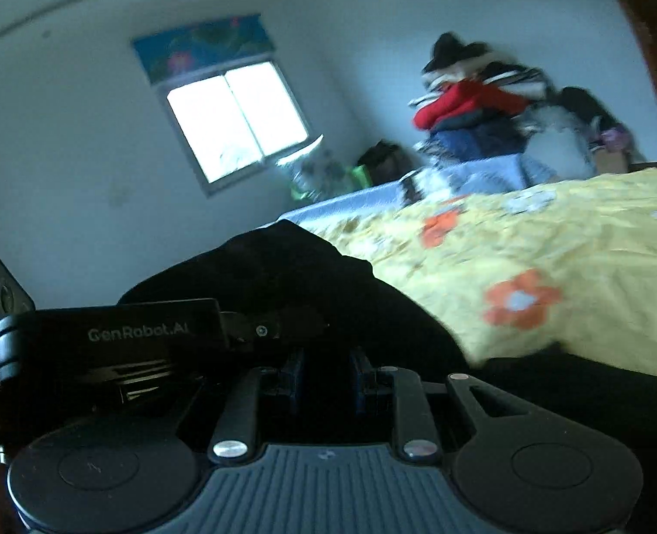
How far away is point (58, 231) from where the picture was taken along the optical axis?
1.498 m

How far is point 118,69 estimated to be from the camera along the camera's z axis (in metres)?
1.647

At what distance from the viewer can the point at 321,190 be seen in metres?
2.315

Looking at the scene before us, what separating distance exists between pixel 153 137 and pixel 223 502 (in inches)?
93.11

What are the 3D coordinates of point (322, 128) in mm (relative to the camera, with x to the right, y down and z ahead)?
(-53, -1239, 2693)

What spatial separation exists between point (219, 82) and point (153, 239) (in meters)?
1.371

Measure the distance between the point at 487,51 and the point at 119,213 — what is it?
2667 mm

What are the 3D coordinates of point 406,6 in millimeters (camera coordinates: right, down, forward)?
(611, -2074, 1874)

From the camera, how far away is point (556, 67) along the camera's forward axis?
1.422 metres

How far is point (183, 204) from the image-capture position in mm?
1989

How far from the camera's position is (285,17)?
2.469 m

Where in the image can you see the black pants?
(296,282)

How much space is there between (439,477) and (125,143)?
7.754ft

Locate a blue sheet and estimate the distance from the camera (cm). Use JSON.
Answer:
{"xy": [481, 170], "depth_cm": 90.2}

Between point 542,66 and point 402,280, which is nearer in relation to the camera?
point 402,280

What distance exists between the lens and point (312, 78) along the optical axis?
104.51 inches

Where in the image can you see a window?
(240,118)

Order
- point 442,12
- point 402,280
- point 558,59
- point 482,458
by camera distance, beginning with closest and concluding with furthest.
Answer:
point 482,458 < point 402,280 < point 558,59 < point 442,12

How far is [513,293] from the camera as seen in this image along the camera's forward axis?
0.319 m

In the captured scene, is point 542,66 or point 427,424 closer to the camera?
point 427,424
